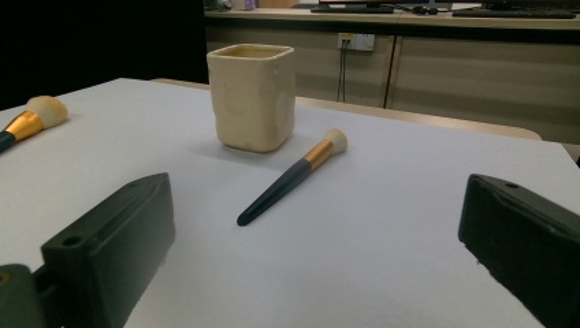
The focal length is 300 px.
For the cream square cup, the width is 96 millimeters.
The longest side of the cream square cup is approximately 134 millimeters.
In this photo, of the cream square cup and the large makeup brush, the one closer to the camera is the cream square cup.
